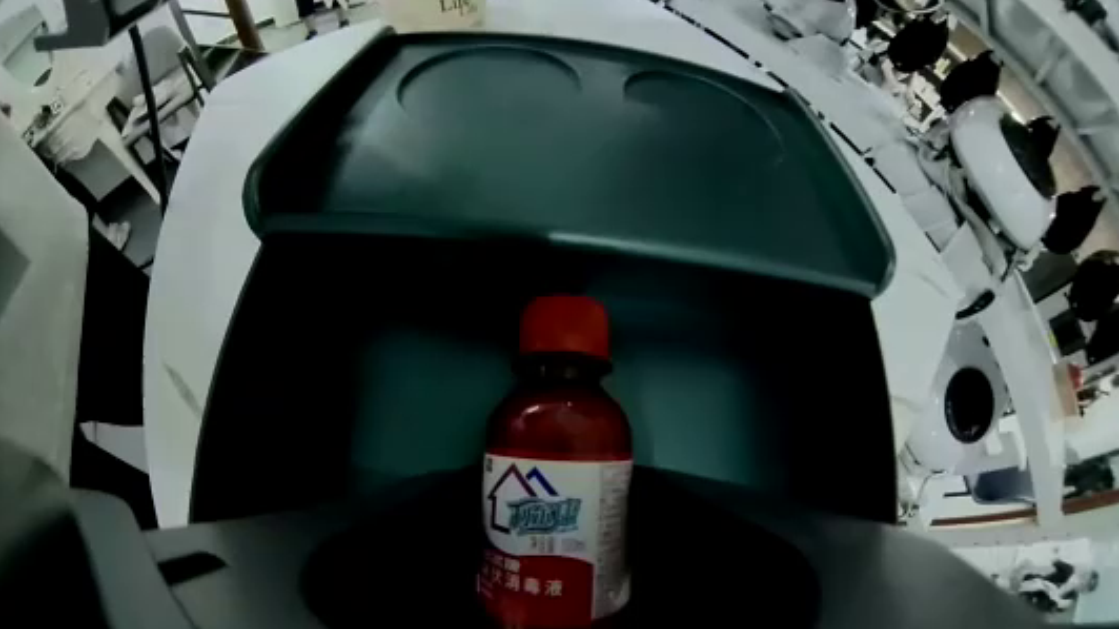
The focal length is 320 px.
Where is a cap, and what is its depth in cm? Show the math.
Position in the image: (568, 316)
Opposite edges: (523, 321), (606, 329)
Size in the image = √((606 − 523)² + (329 − 321)²) = 83 px
Actual size ≈ 2.6 cm
Depth = focal length × actual size / size in the image = 320 × 2.6 / 83 = 10.0 cm
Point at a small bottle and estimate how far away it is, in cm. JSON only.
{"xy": [575, 489], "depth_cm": 7.8}
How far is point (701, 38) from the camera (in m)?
0.371
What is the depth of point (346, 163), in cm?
10.2
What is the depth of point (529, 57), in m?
0.137
